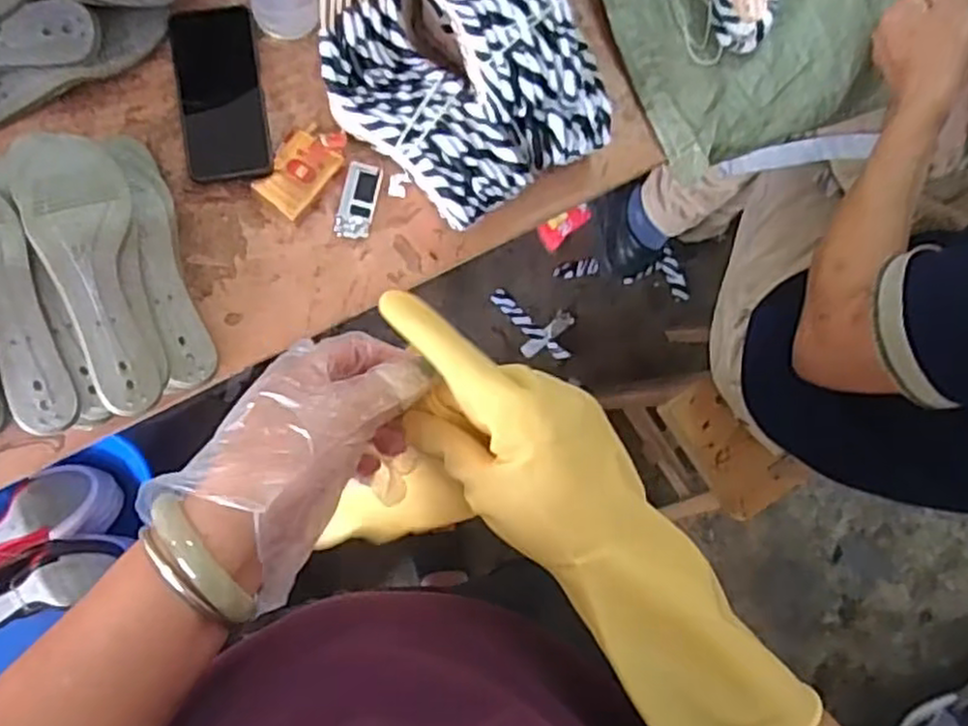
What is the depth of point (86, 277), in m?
0.56
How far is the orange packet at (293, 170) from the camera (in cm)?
68.1
